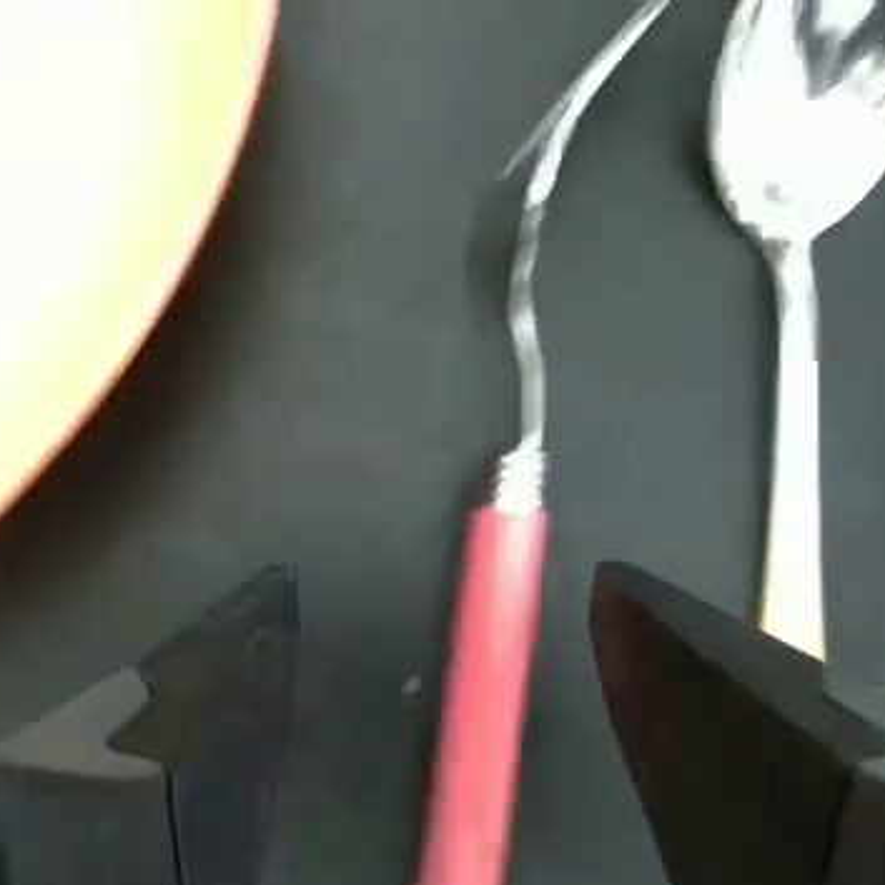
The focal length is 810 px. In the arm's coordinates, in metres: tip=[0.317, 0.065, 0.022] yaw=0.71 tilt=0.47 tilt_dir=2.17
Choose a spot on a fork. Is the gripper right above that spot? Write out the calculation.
Fork: at (492, 625)
Where the gripper would land: (416, 581)
Error right in the image ≈ 0.012 m
Error up in the image ≈ -0.006 m
Image right, in the arm's axes = (cos(yaw), sin(yaw)) = (cos(0.71), sin(0.71)) = (0.758, 0.652)
Image up, in the arm's axes = (-sin(yaw), cos(yaw)) = (-0.652, 0.758)
Move = error right × image right + error up × image up = 0.012 × (0.758, 0.652) + (-0.006) × (-0.652, 0.758) = (0.013, 0.003) m
Target = tip + move = (0.317, 0.065) + (0.013, 0.003) = (0.330, 0.068) m
Length of the move = √(0.013² + 0.003²) = 0.013 m
Lined up (within 0.02 m)? 0.013 < 0.02, so yes
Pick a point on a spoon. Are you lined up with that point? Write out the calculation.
Spoon: at (785, 204)
Where the gripper would land: (416, 581)
Error right in the image ≈ 0.067 m
Error up in the image ≈ 0.067 m
Image right, in the arm's axes = (cos(yaw), sin(yaw)) = (cos(0.71), sin(0.71)) = (0.758, 0.652)
Image up, in the arm's axes = (-sin(yaw), cos(yaw)) = (-0.652, 0.758)
Move = error right × image right + error up × image up = 0.067 × (0.758, 0.652) + 0.067 × (-0.652, 0.758) = (0.007, 0.094) m
Target = tip + move = (0.317, 0.065) + (0.007, 0.094) = (0.324, 0.159) m
Length of the move = √(0.007² + 0.094²) = 0.094 m
Lined up (within 0.02 m)? 0.094 ≥ 0.02, so no
